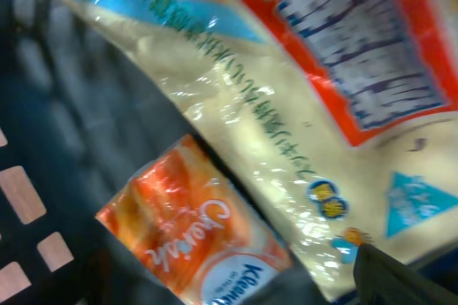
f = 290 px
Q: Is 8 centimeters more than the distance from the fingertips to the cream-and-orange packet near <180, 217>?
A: Yes.
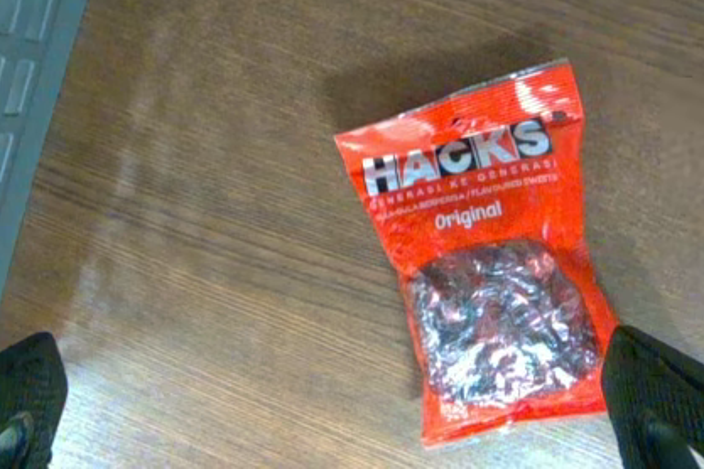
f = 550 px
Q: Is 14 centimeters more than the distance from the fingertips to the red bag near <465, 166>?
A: No.
